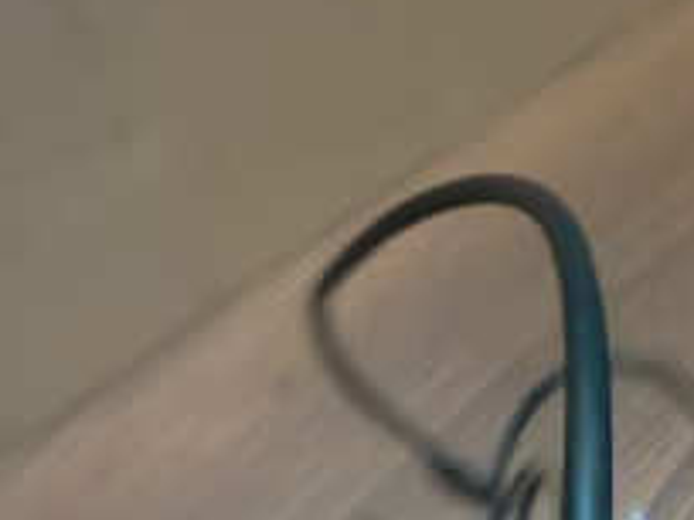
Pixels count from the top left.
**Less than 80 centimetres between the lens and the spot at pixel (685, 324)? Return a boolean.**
True

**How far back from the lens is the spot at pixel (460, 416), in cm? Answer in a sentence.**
The z-distance from the camera to the spot at pixel (460, 416) is 55.8 centimetres.

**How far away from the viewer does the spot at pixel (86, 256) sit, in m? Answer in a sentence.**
The camera sees the spot at pixel (86, 256) at a depth of 0.592 metres.

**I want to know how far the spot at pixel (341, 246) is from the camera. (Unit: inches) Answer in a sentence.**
The distance from the camera to the spot at pixel (341, 246) is 26.2 inches.

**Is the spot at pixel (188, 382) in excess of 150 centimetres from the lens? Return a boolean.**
False

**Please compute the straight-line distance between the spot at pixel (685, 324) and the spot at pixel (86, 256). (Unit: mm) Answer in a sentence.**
The segment joining the spot at pixel (685, 324) and the spot at pixel (86, 256) has a length of 304 millimetres.

